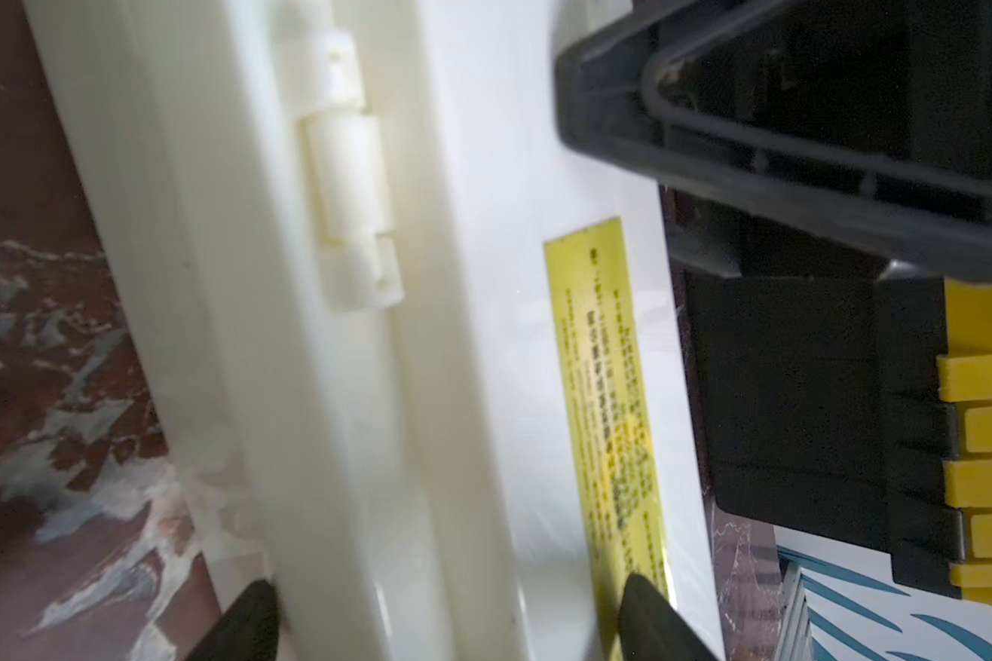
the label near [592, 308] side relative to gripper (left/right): right
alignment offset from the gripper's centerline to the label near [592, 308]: right by 0.027 metres / up by 0.047 metres
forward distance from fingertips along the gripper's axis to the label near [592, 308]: 0.020 metres
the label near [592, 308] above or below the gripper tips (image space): above
